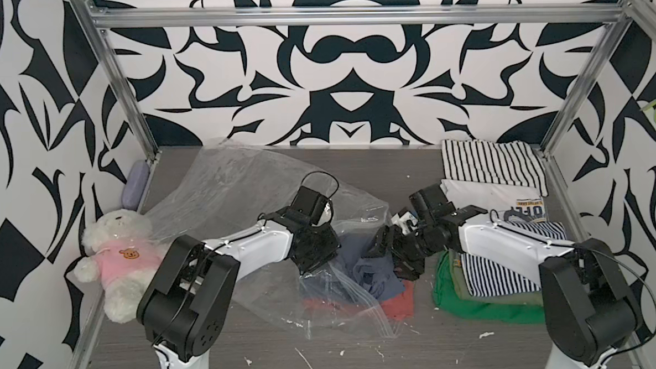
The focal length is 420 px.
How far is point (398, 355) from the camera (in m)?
0.858
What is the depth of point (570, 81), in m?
1.115
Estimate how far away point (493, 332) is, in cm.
88.4
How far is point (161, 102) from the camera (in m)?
1.136
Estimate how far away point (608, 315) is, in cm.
50.1
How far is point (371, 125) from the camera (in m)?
1.222
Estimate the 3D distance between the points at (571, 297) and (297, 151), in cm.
88.4
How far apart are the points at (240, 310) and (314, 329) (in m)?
0.162
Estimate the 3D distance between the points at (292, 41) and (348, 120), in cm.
27.6
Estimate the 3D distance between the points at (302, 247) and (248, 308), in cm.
21.3
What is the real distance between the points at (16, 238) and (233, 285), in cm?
51.1
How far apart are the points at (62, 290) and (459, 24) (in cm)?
106.9
